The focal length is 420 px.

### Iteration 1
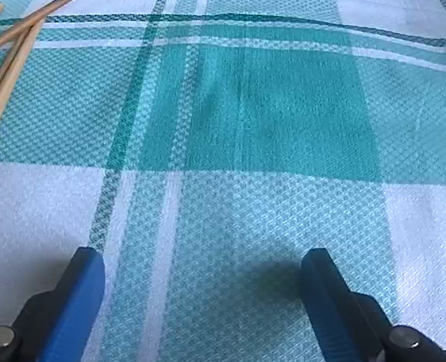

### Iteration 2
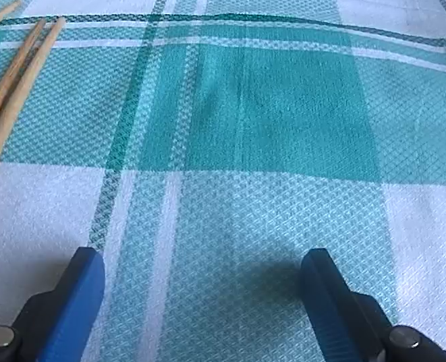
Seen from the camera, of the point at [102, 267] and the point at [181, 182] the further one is the point at [181, 182].
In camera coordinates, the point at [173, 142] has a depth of 15.2 centimeters.
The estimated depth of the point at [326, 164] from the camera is 14.9 centimeters.
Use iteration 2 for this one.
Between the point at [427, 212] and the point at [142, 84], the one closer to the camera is the point at [427, 212].
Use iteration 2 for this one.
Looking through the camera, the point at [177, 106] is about 16.3 centimeters away.
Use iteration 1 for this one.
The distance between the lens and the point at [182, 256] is 12.8 centimeters.
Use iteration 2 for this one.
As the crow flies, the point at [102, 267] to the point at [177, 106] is 7.4 centimeters.
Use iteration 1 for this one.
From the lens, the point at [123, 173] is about 14.3 centimeters away.
